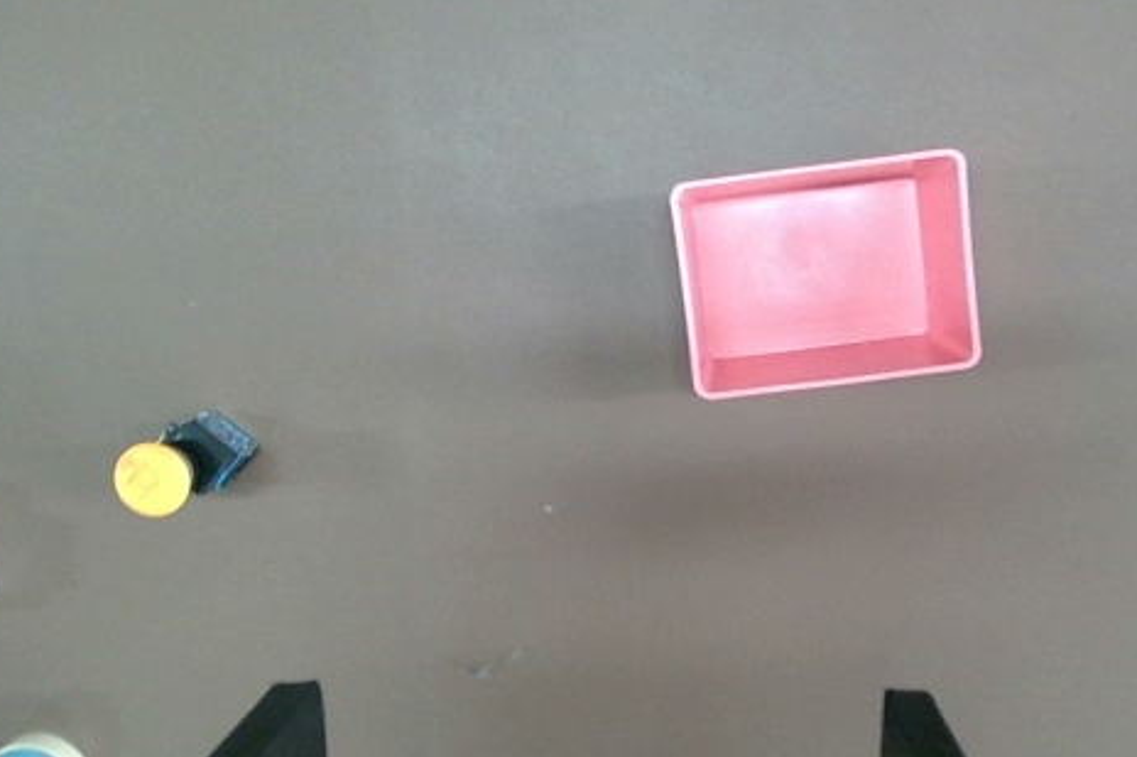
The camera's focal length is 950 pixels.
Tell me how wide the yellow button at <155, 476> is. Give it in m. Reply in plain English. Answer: The width of the yellow button at <155, 476> is 0.041 metres.
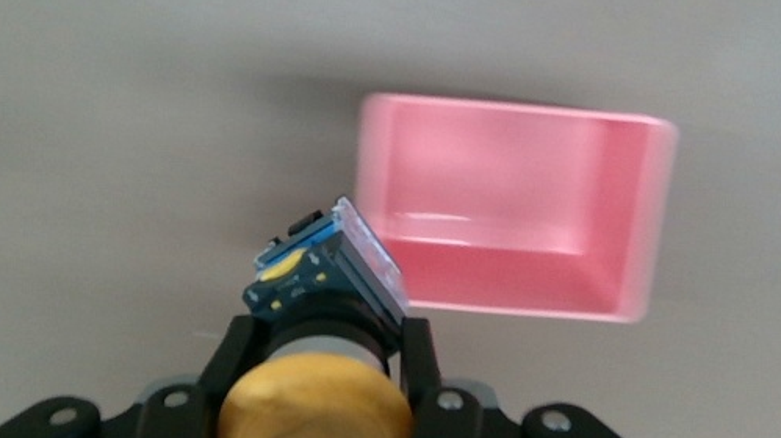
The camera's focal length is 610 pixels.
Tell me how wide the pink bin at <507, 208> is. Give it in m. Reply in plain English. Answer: The width of the pink bin at <507, 208> is 0.120 metres.
